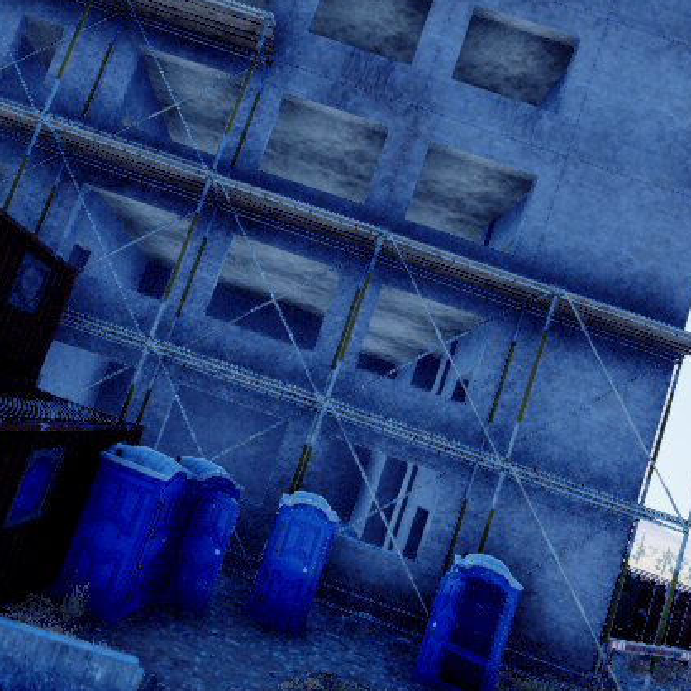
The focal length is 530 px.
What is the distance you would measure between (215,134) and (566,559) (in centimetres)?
1642

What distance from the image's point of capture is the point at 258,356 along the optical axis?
1291 centimetres

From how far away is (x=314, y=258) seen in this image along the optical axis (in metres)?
13.5

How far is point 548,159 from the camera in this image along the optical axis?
48.5 ft

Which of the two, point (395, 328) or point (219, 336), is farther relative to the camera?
point (395, 328)

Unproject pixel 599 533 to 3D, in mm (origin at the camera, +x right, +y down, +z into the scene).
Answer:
(5919, 4512, 13221)

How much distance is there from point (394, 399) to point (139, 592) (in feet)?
24.4

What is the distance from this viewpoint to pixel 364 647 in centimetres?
1008

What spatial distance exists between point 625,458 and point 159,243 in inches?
602

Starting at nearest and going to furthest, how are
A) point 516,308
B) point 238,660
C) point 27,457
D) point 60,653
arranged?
point 60,653, point 27,457, point 238,660, point 516,308

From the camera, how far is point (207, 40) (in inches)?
543

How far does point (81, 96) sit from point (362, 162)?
27.3 feet

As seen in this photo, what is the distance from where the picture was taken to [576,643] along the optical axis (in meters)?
12.9

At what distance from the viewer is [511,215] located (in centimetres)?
1709

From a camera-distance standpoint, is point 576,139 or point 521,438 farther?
point 576,139

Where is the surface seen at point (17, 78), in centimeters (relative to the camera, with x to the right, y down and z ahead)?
(-1018, -823, 1569)

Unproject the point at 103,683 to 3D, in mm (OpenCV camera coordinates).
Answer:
(-2380, 3331, 4730)

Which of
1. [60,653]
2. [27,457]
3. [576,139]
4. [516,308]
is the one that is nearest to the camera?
[60,653]

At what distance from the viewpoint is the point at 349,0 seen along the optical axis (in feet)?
54.8

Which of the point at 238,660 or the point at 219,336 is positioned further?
the point at 219,336

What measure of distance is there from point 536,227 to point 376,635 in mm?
10572

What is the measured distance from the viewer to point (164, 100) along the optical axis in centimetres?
1687

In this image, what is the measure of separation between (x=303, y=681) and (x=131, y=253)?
15.7 m
